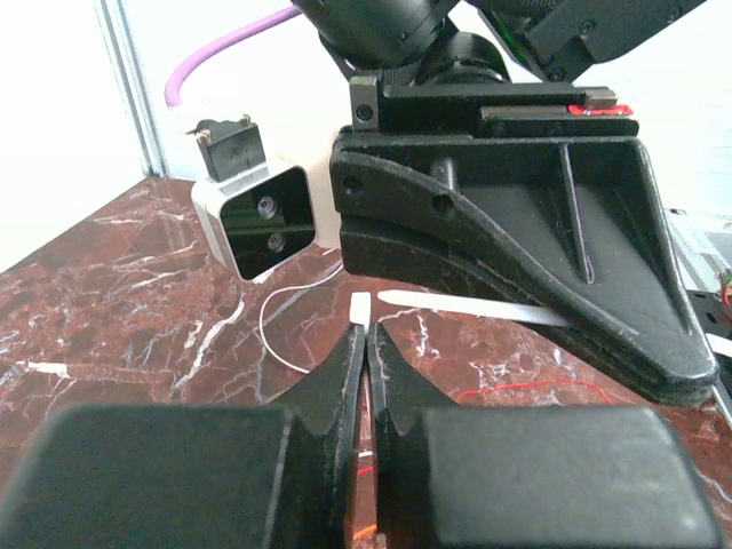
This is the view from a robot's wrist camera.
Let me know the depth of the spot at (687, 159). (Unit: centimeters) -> It's roughly 57.2 centimeters from the lens.
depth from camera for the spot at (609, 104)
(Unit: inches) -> About 5.7 inches from the camera.
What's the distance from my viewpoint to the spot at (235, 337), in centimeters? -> 40.4 centimeters from the camera.
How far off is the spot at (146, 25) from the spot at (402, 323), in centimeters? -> Close to 55.1 centimeters.
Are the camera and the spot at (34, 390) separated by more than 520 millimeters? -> no
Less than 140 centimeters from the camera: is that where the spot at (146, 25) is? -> yes
